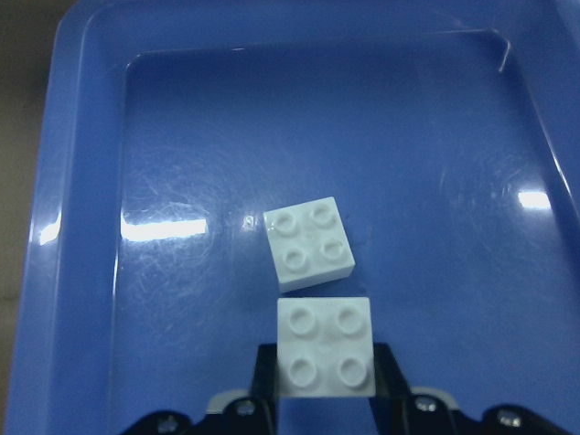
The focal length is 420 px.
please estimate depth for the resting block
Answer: 17.9 centimetres.
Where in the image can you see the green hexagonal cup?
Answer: Not in view.
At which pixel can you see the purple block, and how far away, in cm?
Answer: Not in frame.
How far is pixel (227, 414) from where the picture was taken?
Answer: 11.0 centimetres.
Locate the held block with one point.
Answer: (326, 347)
